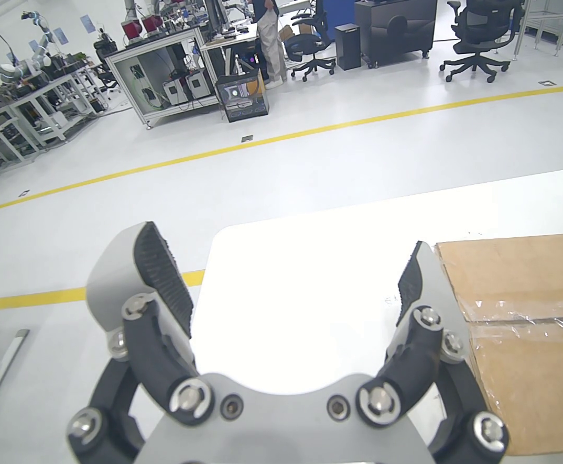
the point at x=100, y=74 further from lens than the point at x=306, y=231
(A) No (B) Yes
B
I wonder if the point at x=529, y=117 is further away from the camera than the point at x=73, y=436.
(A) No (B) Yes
B
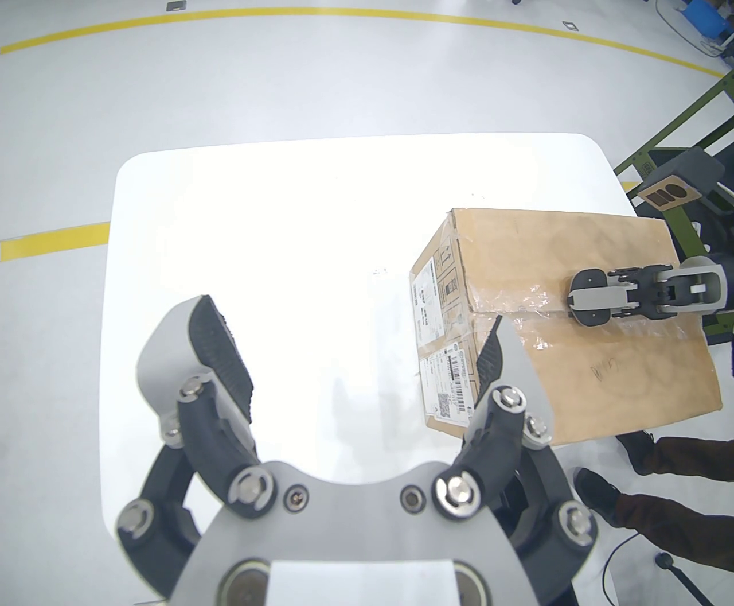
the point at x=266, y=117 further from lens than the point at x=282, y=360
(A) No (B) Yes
B
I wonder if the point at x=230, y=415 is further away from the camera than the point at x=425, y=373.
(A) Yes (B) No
B
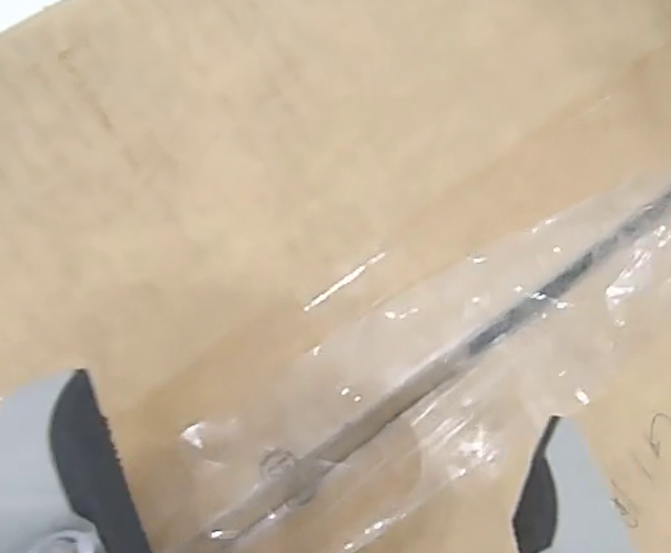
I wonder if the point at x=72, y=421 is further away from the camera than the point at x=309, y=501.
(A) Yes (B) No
B
